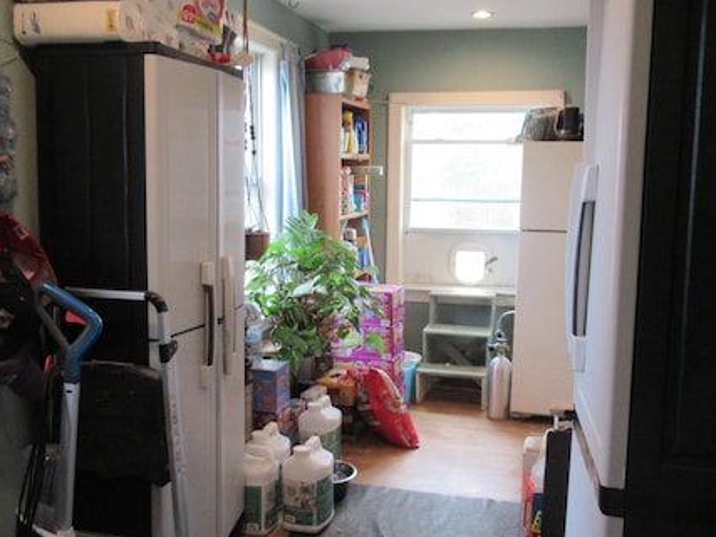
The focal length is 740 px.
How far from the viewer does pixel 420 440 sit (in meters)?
4.28

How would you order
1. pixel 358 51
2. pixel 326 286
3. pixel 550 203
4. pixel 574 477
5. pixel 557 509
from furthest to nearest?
pixel 358 51 → pixel 550 203 → pixel 326 286 → pixel 557 509 → pixel 574 477

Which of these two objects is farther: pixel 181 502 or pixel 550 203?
pixel 550 203

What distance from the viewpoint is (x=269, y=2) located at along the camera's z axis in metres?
4.16

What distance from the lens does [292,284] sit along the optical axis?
3.80m

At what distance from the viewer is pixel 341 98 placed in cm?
464

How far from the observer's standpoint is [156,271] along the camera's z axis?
2238mm

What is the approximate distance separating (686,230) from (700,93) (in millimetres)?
200

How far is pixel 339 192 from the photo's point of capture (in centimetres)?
464

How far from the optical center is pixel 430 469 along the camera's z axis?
3.82m

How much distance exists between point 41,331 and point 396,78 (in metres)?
3.69

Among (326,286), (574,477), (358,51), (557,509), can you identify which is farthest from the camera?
(358,51)

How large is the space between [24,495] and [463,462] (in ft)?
8.44

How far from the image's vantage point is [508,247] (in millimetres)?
5368

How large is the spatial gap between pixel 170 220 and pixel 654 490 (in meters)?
1.60

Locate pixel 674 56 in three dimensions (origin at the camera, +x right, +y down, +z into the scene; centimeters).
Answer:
(46, -31, 110)

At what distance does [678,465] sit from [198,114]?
1813 millimetres

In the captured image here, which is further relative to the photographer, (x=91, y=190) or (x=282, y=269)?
(x=282, y=269)

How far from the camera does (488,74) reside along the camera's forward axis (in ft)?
16.8

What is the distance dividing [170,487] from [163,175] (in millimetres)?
988

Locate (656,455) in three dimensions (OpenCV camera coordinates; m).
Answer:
(0.46, 0.29, 1.16)

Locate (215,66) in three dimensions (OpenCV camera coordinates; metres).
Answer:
(-0.49, -0.69, 2.55)
